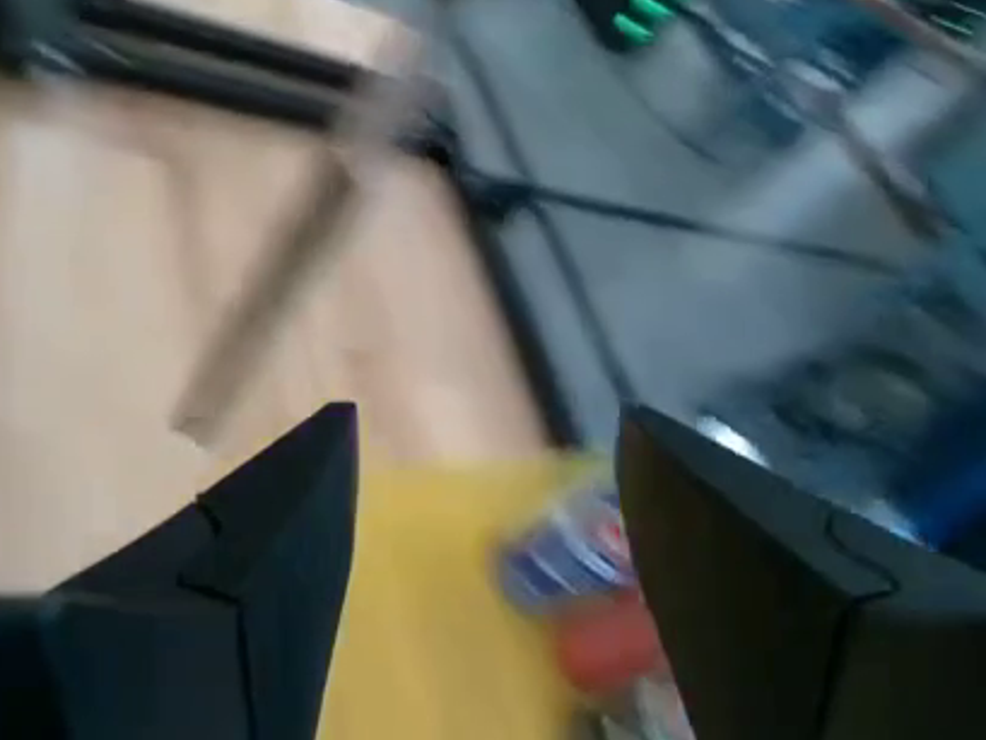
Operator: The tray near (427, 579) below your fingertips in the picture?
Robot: Yes.
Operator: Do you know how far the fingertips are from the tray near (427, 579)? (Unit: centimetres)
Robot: ~34.4 cm.
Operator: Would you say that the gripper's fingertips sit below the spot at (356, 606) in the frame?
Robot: No.
